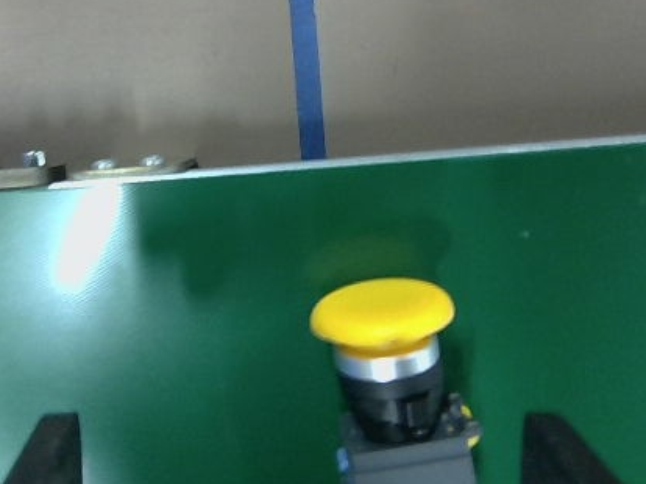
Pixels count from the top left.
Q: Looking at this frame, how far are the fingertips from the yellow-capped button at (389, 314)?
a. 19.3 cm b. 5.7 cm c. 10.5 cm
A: b. 5.7 cm
